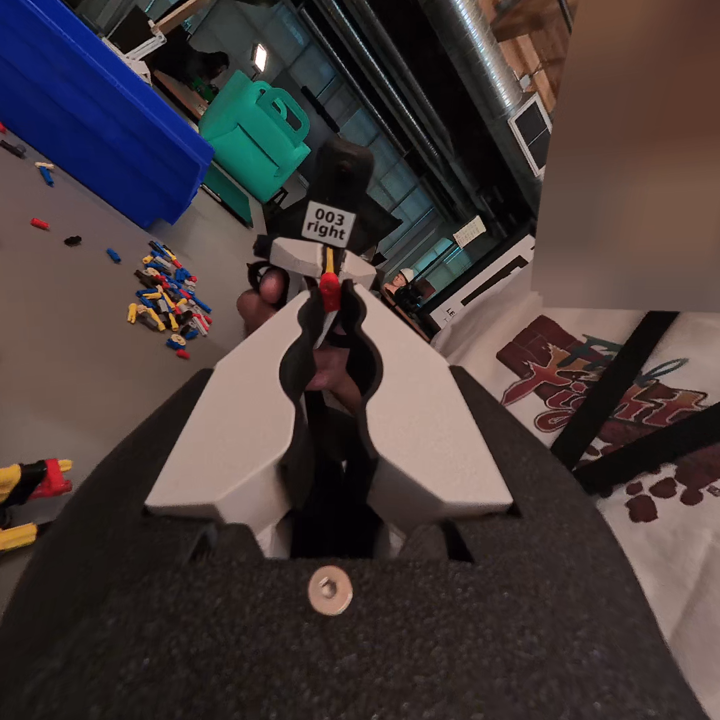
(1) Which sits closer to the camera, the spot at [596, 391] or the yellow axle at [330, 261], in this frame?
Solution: Pretty sure it's the yellow axle at [330, 261].
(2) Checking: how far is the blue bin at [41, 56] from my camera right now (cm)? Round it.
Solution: It's 28 centimeters away.
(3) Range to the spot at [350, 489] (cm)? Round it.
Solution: 31 centimeters, roughly.
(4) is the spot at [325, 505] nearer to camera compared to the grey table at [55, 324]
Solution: no
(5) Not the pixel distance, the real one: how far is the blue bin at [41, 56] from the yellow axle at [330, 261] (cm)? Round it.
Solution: Just about 37 centimeters.
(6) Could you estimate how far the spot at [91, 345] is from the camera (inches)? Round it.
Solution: Depth: 9 inches.
